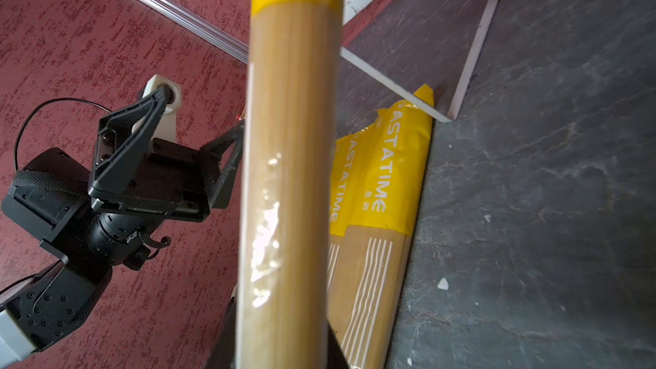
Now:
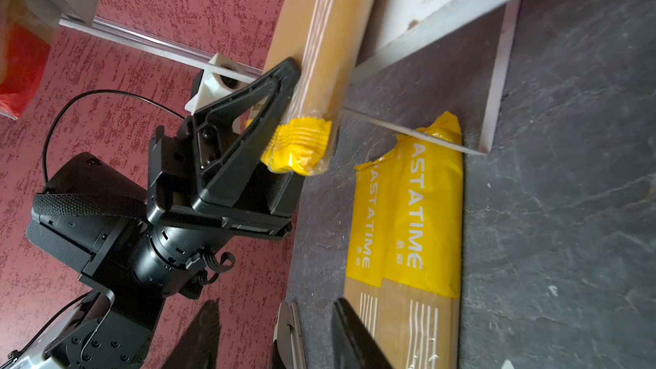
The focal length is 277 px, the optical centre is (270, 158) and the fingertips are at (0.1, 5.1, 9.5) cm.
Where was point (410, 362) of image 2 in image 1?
[362, 286]
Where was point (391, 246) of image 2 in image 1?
[359, 197]
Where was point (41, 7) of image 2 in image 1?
out of view
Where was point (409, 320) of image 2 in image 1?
[366, 254]
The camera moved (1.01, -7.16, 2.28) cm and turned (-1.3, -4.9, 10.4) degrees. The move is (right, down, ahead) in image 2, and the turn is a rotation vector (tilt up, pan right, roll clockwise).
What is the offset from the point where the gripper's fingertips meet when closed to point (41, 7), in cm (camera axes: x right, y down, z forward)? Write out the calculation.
In image 1: out of view, so can't triangulate
Depth by eye ≈ 15.5 cm
Right of the camera ≈ -12.9 cm
Down from the camera ≈ -7.9 cm
Offset = (right, down, depth) − fingertips = (-12.9, -7.9, 15.5) − (0.1, 5.1, 9.5) = (-13.0, -13.0, 6.0) cm
Between the fingers? no
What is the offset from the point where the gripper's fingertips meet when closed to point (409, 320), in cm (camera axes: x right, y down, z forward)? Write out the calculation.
In image 1: (366, 254)
Lens distortion: small
With the camera's turn undone = (366, 254) rotated by (1.3, 4.9, -10.4) degrees = (408, 229)
Shift in y = 229 − 320 = -91 px
Pixels from centre = 229 − 158 = 71 px
Depth = (focal length × move down − pixels from centre × move ahead) ÷ shift = (277 × (-7.16) − 71 × 2.28) ÷ (-91) = (-1983.32 − 161.88) ÷ (-91) = -2145.2 ÷ (-91) = 23.6 cm
Right of the camera ≈ 11.9 cm
Down from the camera ≈ 13.0 cm
Offset = (right, down, depth) − fingertips = (11.9, 13.0, 23.6) − (0.1, 5.1, 9.5) = (11.8, 7.9, 14.1) cm
Between the fingers? no
